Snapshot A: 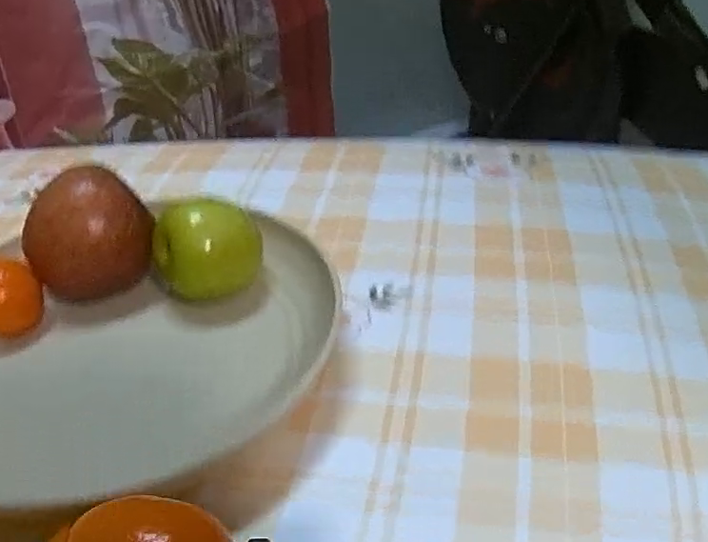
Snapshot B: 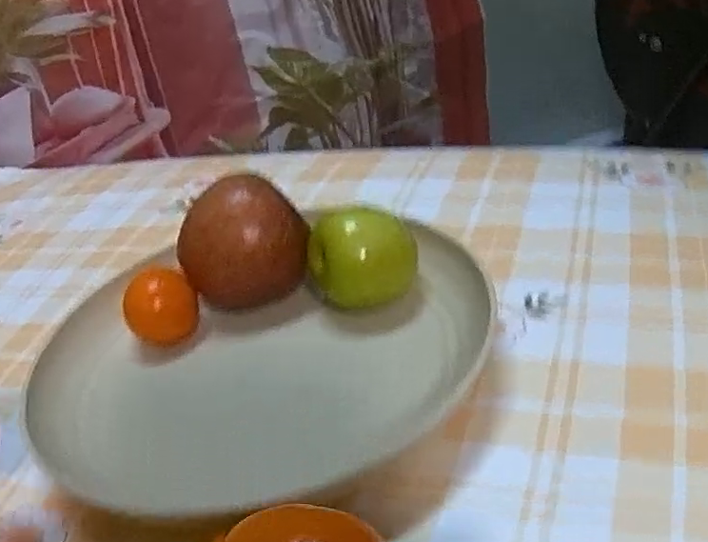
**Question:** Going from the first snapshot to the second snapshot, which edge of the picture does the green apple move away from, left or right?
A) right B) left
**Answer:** B)

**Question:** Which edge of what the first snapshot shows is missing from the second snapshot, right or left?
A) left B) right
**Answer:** B)

